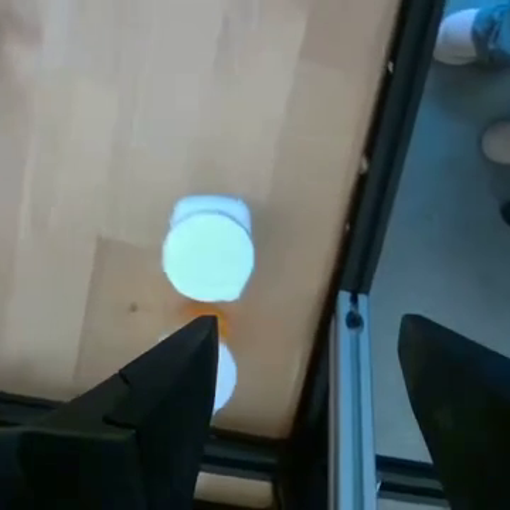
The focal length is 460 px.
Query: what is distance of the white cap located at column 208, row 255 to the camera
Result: Roughly 197 mm
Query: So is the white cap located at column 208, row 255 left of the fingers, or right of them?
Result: Left
